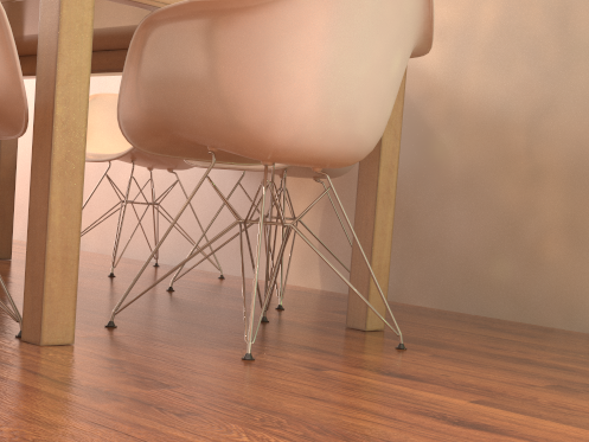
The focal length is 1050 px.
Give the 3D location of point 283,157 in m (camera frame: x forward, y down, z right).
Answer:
(2.27, -0.14, -0.02)

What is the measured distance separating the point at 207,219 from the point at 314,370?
249 cm

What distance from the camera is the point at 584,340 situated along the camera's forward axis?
2925 mm

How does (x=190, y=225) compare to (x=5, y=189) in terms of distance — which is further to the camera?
(x=190, y=225)

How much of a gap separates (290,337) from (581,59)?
4.46 feet

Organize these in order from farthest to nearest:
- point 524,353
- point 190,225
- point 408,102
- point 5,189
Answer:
point 190,225 > point 5,189 > point 408,102 > point 524,353

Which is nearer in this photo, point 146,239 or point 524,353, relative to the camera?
point 524,353

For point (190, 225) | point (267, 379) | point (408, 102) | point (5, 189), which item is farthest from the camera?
point (190, 225)

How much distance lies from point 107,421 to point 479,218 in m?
2.18

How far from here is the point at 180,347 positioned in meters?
2.22

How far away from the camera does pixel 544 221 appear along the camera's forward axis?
3261 mm

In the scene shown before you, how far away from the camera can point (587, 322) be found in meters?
3.13

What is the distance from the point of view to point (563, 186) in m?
3.22

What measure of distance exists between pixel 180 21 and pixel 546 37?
58.1 inches

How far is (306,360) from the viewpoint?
216cm

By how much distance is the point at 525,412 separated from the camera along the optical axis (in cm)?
175

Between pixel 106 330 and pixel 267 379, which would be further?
pixel 106 330

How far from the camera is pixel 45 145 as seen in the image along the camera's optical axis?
2.11 metres

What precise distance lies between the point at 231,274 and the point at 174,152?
1832 mm

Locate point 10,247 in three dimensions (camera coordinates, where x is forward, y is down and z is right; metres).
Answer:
(4.24, 0.11, -1.12)

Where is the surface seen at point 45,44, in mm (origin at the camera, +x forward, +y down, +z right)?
(2120, -343, -484)

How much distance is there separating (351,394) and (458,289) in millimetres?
1743

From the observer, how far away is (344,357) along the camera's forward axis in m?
2.25
